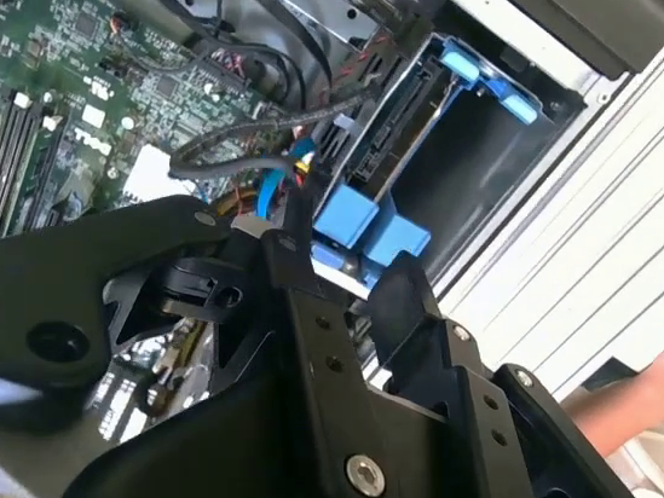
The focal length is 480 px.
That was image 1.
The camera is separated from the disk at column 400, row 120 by 21.5 cm.
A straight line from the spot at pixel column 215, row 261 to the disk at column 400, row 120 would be 13.7 cm long.
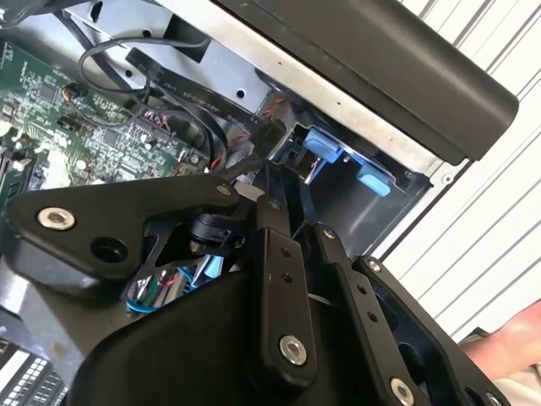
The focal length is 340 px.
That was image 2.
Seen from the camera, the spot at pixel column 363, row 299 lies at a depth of 9.2 cm.
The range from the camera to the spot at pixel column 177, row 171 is 31.1 cm.
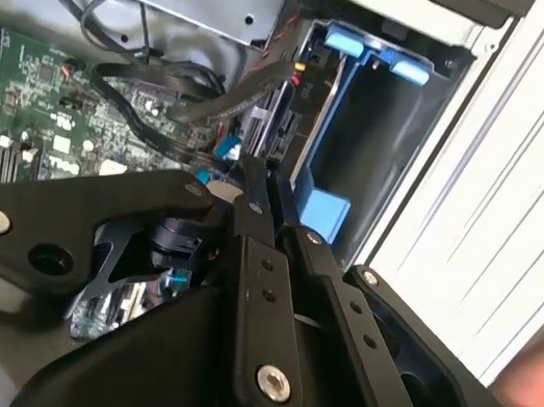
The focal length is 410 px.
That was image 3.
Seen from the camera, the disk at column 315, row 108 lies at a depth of 20.1 cm.
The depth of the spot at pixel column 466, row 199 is 38.5 cm.
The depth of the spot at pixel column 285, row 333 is 7.8 cm.
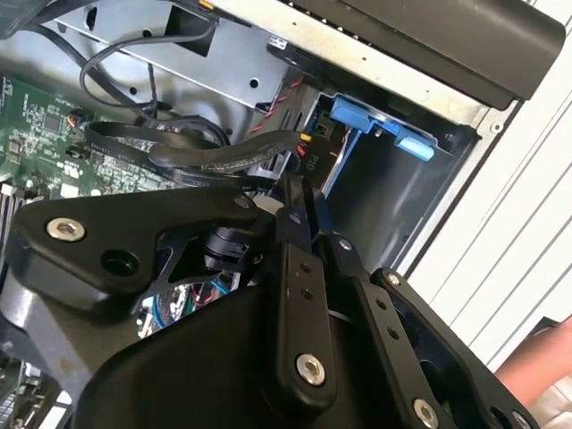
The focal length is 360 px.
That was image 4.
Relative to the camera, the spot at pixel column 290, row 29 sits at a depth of 12.7 cm.
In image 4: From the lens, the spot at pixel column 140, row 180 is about 30.4 cm away.
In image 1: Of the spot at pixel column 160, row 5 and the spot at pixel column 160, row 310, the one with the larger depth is the spot at pixel column 160, row 5.
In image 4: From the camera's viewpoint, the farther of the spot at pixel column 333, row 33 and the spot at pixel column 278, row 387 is the spot at pixel column 333, row 33.
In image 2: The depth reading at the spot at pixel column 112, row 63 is 28.3 cm.
